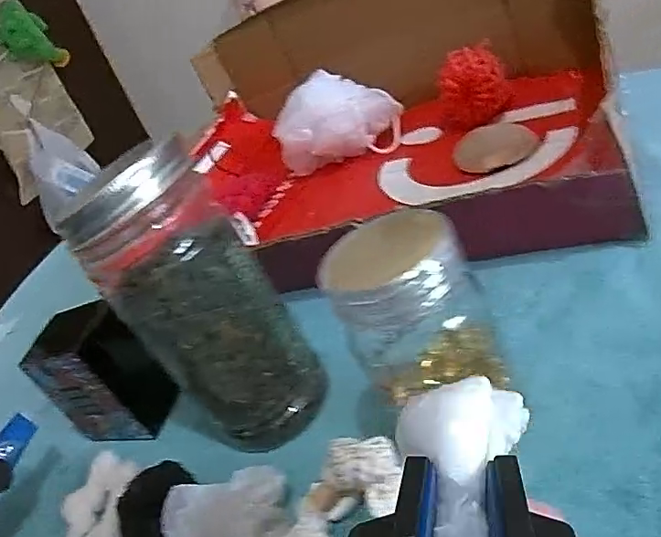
Prompt: Camera distance of the point at (x=256, y=300)?
Response: About 21.5 cm

Prompt: Which object has the greater depth, the point at (x=506, y=42) or the point at (x=340, y=354)?
Response: The point at (x=506, y=42)

Prompt: How do the point at (x=536, y=184) and the point at (x=620, y=508) compare, which is closer to the camera?
Response: The point at (x=620, y=508)

Prompt: Depth reading at the point at (x=463, y=101)?
Response: About 38.5 cm

Prompt: Depth reading at the point at (x=337, y=373)?
Response: About 25.2 cm

Prompt: Find the real distance, not the image one, between the point at (x=620, y=508) and the point at (x=340, y=354).
Response: About 15.0 cm

